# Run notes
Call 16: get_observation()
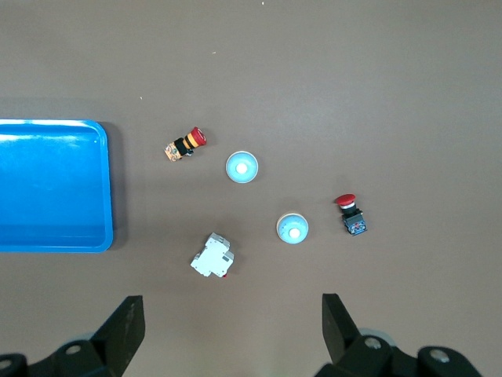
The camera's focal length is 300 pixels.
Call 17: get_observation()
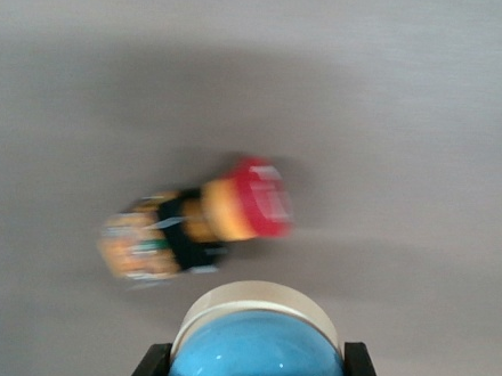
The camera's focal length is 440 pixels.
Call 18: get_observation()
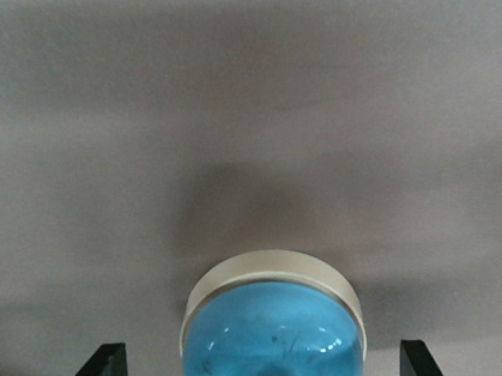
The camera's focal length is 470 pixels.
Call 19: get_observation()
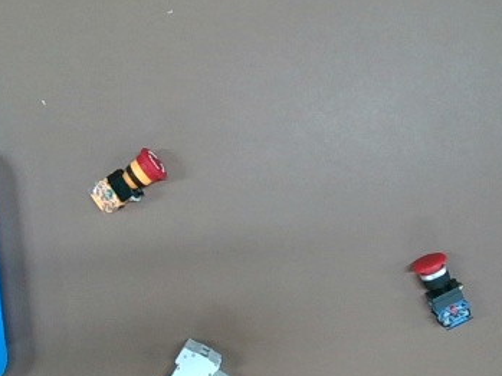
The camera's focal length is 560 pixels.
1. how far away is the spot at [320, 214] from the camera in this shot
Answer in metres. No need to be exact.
0.61 m
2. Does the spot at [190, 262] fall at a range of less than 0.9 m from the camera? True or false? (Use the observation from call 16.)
true
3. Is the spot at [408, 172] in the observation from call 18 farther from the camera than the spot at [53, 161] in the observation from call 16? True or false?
false
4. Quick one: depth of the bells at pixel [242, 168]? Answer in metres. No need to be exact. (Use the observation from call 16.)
0.57 m
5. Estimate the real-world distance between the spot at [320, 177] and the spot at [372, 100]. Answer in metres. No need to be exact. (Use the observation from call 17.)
0.04 m
